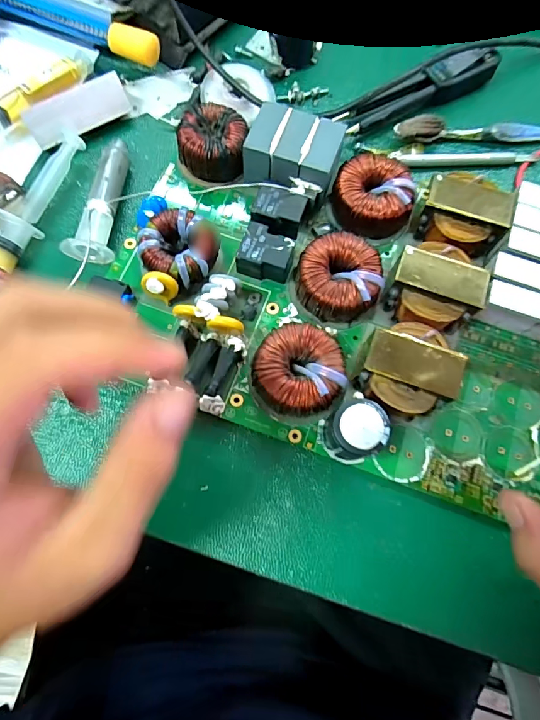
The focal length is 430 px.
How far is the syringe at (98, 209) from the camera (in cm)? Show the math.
Edge pixels: (118, 139), (96, 265)
Physical size ~ 8.4 cm
Apparent size = sqrt((118 - 96)**2 + (265 - 139)**2) = 128 px
Depth = focal length * physical size / apparent size = 430 * 8.4 / 128 = 28.2 cm
